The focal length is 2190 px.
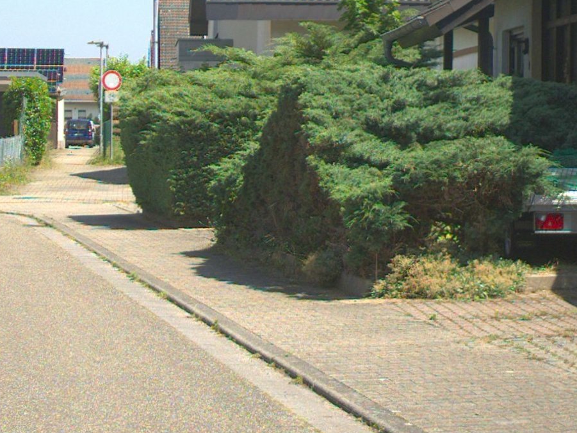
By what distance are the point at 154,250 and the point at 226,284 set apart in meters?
4.87

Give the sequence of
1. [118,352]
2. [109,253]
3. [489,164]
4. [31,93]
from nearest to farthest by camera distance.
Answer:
[118,352] < [489,164] < [109,253] < [31,93]

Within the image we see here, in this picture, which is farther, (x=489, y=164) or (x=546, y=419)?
(x=489, y=164)

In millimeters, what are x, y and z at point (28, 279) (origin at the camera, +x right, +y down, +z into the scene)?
(-2424, 588, 20415)

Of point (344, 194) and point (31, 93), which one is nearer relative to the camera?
point (344, 194)

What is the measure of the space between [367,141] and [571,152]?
2.44 metres

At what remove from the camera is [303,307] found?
58.7 ft

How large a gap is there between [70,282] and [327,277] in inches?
98.9

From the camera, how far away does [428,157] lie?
19810mm

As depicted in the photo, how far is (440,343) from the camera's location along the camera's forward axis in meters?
15.2

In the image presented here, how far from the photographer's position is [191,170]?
1155 inches

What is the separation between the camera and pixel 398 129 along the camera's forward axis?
2027 cm

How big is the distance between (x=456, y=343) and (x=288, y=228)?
764 centimetres

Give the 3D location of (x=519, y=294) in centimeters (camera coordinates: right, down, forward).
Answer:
(190, 63, 1825)

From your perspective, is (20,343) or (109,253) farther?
(109,253)

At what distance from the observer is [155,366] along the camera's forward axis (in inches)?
542

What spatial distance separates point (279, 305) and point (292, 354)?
12.4 feet

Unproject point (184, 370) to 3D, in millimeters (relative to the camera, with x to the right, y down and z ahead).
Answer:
(-643, 944, 13547)

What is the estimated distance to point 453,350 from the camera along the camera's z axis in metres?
14.5

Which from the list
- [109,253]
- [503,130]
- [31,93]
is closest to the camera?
[503,130]

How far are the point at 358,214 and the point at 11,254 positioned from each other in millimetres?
6425

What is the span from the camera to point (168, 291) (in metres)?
19.9

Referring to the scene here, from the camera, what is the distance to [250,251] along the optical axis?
78.7ft
